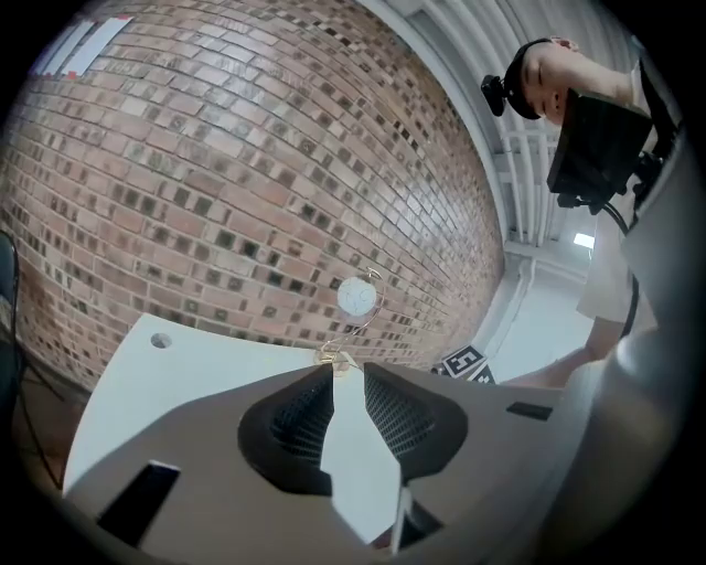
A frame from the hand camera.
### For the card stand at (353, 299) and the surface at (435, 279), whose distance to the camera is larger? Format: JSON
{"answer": "surface at (435, 279)"}

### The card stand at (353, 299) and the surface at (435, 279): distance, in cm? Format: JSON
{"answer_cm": 75.7}

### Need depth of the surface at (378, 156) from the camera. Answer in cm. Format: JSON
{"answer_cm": 56.6}

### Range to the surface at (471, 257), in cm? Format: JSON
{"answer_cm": 130.3}

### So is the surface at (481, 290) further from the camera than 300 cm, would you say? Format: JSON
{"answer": false}

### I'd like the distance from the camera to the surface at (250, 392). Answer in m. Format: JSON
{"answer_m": 0.063}

